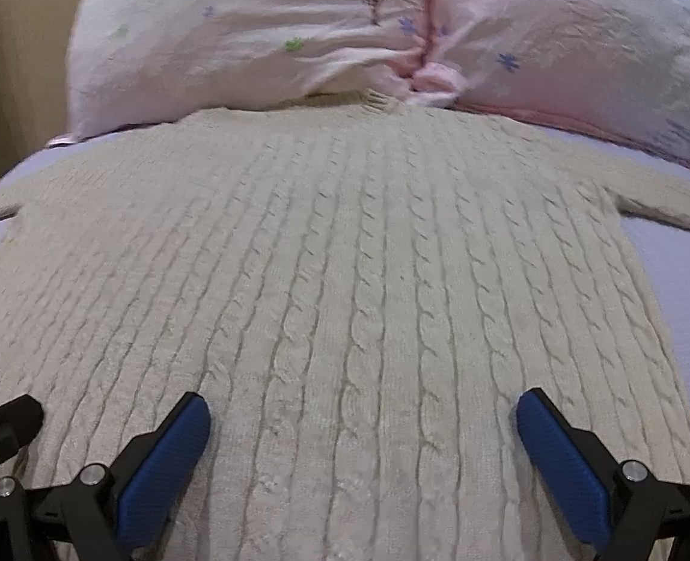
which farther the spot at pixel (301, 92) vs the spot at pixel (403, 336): the spot at pixel (301, 92)
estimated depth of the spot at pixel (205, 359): 5.4 inches
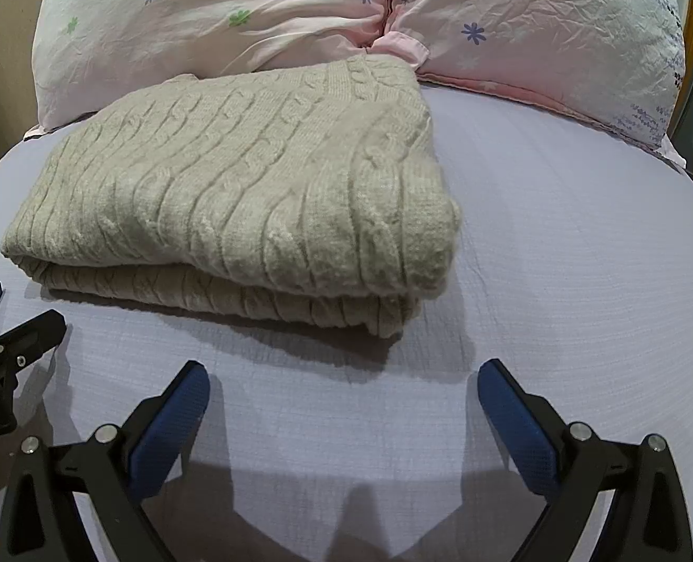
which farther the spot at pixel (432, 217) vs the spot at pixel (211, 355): the spot at pixel (211, 355)
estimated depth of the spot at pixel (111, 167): 4.5 inches
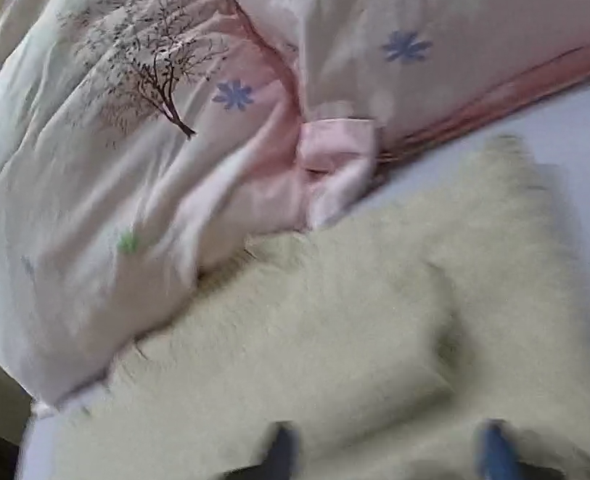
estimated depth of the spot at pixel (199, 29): 10.9 inches
